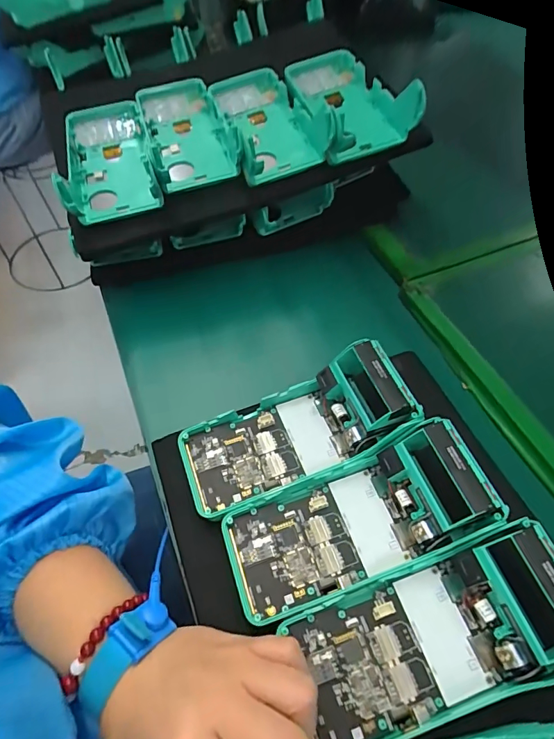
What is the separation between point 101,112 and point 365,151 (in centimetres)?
27.4

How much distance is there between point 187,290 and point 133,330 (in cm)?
7.6

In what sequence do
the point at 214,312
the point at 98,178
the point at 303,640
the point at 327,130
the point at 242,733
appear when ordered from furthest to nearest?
the point at 214,312
the point at 98,178
the point at 327,130
the point at 303,640
the point at 242,733

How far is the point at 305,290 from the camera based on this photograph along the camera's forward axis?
0.514 metres

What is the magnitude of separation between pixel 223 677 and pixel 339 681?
76 millimetres

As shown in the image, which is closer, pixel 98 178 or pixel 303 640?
pixel 303 640

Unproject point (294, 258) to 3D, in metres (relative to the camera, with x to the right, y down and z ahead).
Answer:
(0.021, -0.131, 0.503)

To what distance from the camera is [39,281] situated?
1.568m

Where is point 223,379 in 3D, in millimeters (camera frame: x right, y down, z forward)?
(-69, 13, 542)

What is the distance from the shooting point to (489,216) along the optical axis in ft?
2.616

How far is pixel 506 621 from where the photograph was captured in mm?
248

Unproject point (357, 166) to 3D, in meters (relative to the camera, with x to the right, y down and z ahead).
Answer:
(0.078, -0.196, 0.409)

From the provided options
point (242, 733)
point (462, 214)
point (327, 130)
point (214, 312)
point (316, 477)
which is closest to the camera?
point (242, 733)

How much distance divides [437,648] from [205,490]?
179 mm

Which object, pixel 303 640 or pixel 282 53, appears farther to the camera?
pixel 282 53

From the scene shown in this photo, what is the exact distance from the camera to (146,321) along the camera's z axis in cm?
47.9

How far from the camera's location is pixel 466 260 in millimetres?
454

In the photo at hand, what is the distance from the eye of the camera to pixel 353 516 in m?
0.301

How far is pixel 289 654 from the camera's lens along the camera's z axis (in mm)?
223

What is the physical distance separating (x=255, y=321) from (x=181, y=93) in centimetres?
26.1

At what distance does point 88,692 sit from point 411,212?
0.805 meters

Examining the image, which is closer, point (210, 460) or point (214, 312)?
point (210, 460)

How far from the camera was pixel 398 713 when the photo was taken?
0.787 feet
